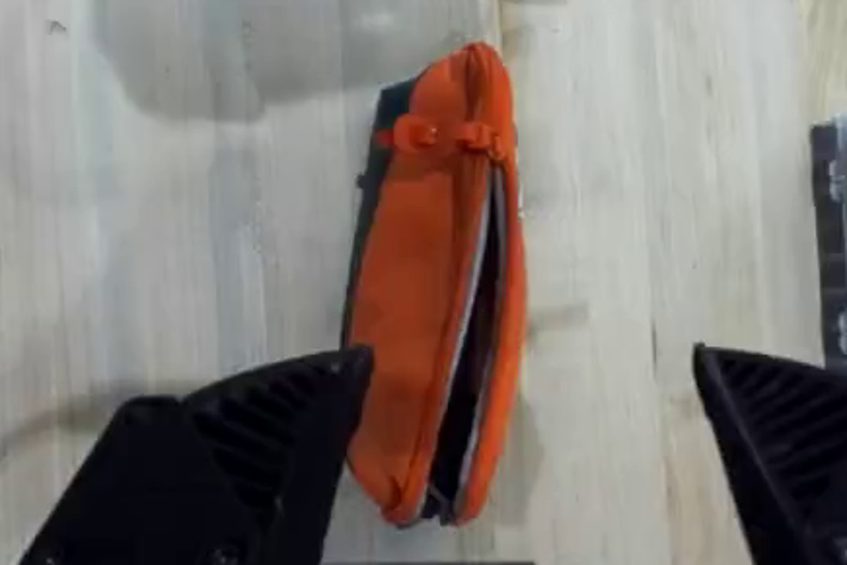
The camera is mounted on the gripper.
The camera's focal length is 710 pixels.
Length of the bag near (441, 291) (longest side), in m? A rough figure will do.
0.22 m

